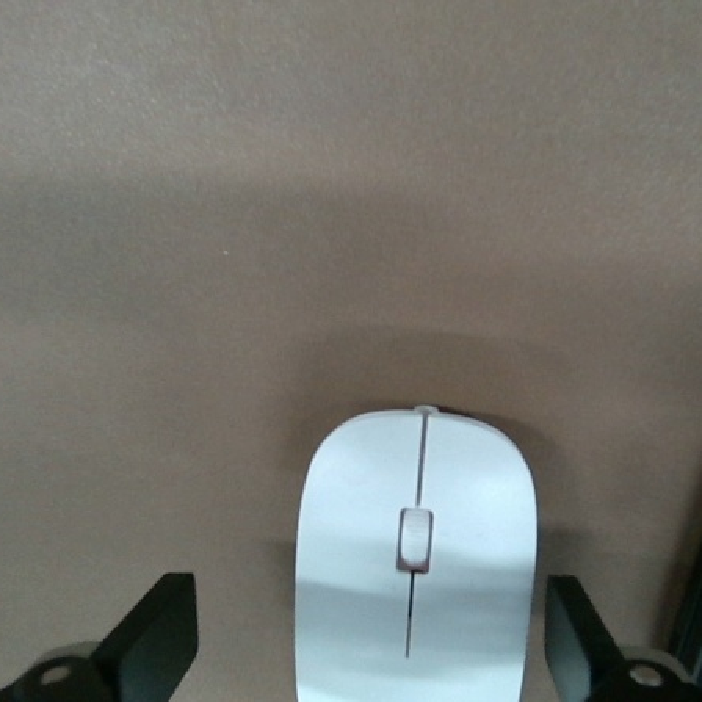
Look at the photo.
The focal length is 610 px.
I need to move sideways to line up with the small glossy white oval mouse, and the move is 1.2 cm right.
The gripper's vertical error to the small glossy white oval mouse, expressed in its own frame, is 3.1 cm up.
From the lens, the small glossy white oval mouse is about 13.5 cm away.
